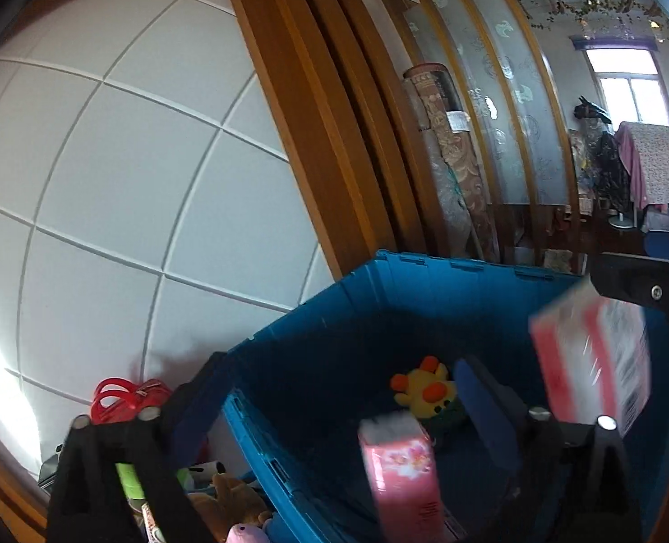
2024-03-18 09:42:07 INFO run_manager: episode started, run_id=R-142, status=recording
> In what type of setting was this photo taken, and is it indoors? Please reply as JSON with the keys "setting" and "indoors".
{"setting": "room", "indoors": true}
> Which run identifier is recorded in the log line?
R-142
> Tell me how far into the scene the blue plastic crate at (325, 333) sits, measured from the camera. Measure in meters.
0.525 metres
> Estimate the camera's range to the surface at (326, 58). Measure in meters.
0.639 metres
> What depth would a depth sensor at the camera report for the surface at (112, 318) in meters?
0.535 metres
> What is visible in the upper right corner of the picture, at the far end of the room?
It is a bright window with daylight coming through it.
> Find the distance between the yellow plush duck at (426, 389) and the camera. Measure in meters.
0.473 metres
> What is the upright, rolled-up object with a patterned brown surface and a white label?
A rolled-up rug or mat
